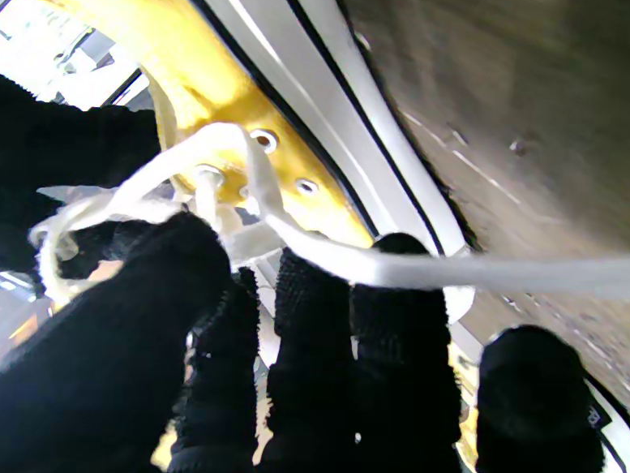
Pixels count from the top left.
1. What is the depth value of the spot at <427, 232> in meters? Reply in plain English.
Roughly 0.18 m from the viewpoint.
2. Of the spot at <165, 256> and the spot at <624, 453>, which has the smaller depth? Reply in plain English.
The spot at <165, 256> is closest.
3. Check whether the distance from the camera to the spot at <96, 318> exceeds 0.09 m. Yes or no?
no
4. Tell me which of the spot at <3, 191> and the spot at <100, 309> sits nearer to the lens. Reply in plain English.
It's the spot at <100, 309>.
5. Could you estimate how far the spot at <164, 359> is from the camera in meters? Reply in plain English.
I'd estimate 0.08 m.
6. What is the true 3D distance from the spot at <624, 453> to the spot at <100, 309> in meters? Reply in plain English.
Just about 0.23 m.
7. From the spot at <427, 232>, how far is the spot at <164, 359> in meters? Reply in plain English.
approx 0.13 m
